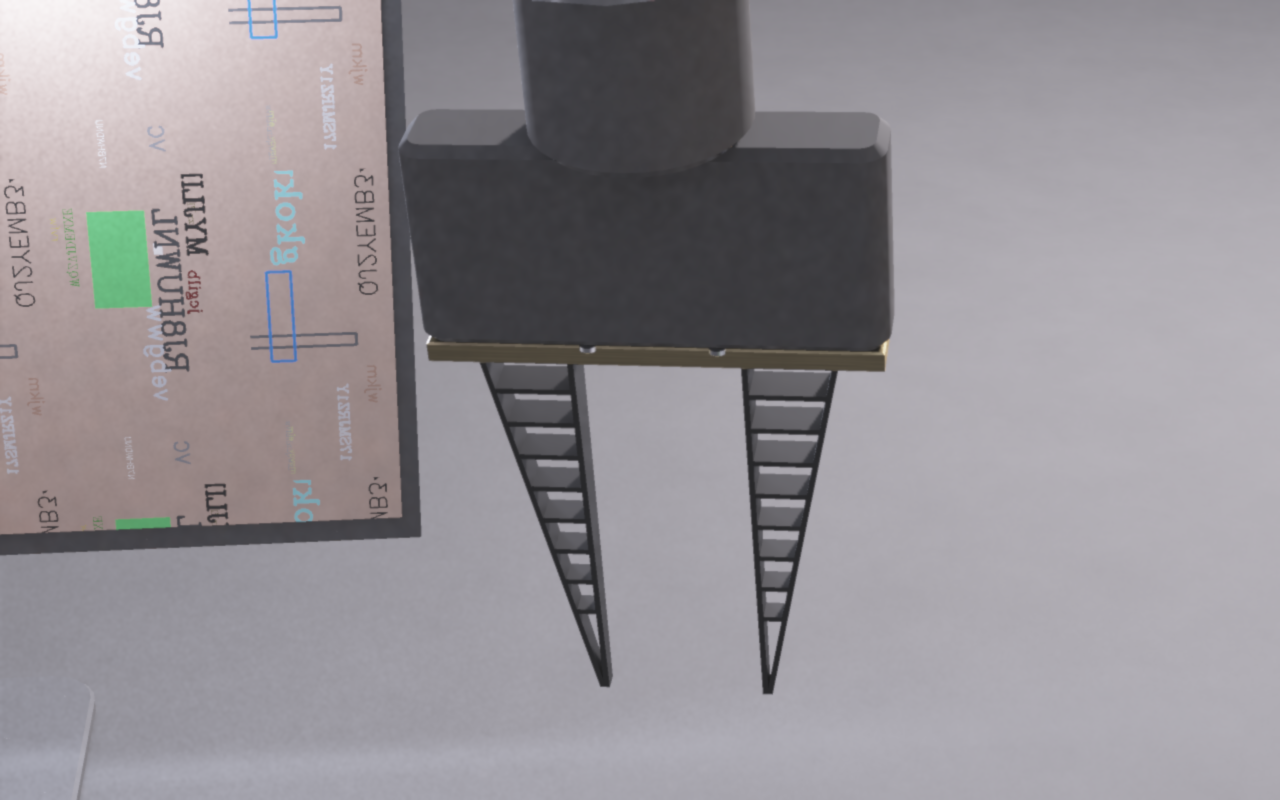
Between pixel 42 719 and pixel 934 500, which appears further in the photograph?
pixel 934 500

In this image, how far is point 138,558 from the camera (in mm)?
1459

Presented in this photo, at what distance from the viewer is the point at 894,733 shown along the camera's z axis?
1291 mm

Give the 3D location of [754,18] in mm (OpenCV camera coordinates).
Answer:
(111, -370, 2462)

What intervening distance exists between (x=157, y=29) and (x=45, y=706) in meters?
0.385

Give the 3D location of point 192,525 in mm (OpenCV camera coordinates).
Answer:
(-211, 59, 1196)

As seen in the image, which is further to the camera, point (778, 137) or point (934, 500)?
point (934, 500)

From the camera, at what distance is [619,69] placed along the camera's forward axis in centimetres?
59.4

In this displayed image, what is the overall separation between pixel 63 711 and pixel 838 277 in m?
0.763

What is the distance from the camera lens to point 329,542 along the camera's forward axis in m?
1.478

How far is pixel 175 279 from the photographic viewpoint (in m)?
1.144

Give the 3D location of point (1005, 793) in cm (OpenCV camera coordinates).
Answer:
(17.9, 19.2, 124.2)

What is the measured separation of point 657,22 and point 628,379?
1.103 meters

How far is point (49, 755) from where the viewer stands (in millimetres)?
1253

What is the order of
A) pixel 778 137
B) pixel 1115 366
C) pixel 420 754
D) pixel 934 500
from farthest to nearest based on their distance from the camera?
pixel 1115 366, pixel 934 500, pixel 420 754, pixel 778 137

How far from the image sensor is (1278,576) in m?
1.443

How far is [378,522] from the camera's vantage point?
47.46 inches

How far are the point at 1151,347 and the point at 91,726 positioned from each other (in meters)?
0.800

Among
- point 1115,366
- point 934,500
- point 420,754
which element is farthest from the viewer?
point 1115,366

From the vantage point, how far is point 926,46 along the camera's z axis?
2378 mm

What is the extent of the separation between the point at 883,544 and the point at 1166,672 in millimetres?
199

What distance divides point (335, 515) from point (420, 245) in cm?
56.6
